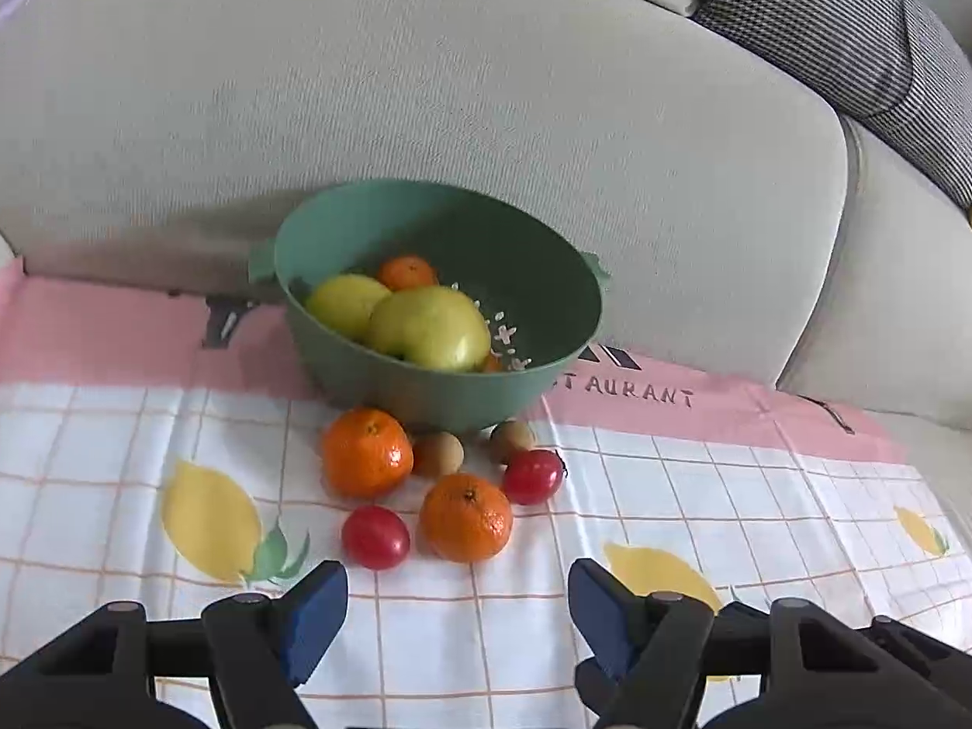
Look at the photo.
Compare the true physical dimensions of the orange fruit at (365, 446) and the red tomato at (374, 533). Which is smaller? the red tomato
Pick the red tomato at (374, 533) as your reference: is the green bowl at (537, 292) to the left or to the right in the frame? right
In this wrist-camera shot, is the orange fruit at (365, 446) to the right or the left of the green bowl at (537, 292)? left
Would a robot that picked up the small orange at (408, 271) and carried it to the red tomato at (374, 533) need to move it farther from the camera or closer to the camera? closer
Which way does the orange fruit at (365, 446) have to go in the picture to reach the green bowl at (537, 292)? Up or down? up
